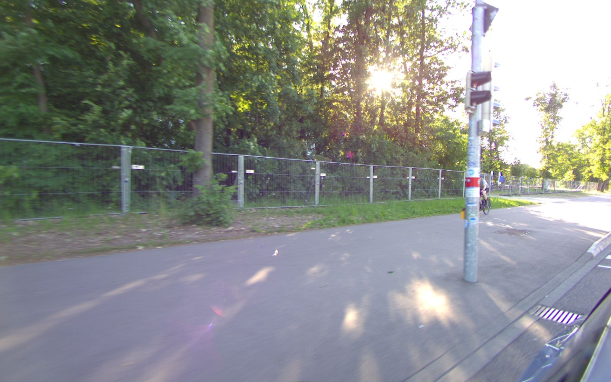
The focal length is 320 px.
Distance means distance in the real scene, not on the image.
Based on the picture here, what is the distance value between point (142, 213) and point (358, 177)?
1039cm

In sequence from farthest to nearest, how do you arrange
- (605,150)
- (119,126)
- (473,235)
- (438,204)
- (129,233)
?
(605,150)
(438,204)
(119,126)
(473,235)
(129,233)

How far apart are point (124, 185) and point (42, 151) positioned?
233cm

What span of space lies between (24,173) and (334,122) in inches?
531

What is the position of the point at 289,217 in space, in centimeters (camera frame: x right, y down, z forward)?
(-38, 90, 970)

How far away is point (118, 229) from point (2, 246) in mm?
1850

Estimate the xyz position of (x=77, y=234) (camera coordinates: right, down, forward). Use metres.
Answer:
(-4.53, 0.91, 6.39)

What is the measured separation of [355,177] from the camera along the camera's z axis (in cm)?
1661

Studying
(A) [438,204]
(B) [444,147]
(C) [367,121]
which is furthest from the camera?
(B) [444,147]

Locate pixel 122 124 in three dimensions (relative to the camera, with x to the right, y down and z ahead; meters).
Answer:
(-5.94, -1.99, 10.50)

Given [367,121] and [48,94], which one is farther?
[367,121]

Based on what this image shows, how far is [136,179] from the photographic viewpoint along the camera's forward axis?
1022 centimetres

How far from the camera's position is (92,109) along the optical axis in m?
9.03

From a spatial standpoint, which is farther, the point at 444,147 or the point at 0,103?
the point at 444,147

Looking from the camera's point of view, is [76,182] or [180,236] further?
[76,182]

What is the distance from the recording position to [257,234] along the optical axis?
738 centimetres

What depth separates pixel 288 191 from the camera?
13.4m

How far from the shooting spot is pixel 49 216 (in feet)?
24.9

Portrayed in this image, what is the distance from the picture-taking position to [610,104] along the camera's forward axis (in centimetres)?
6122

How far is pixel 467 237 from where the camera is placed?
8.12m

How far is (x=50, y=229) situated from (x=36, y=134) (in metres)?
4.13

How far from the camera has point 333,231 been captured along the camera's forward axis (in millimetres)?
8102

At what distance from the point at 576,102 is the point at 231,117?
72244 mm
